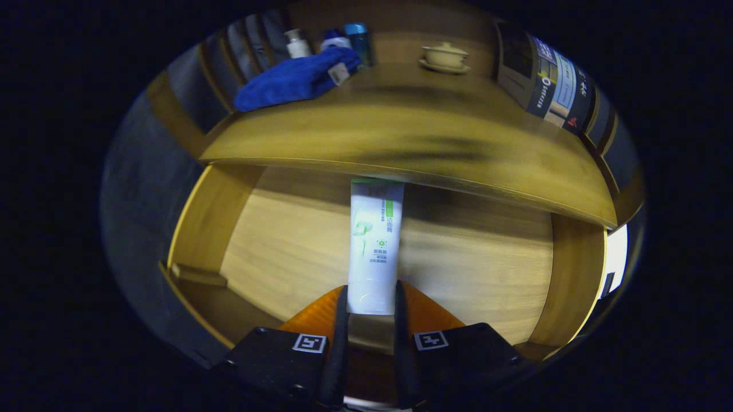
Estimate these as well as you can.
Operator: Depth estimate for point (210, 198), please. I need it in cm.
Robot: 20.0
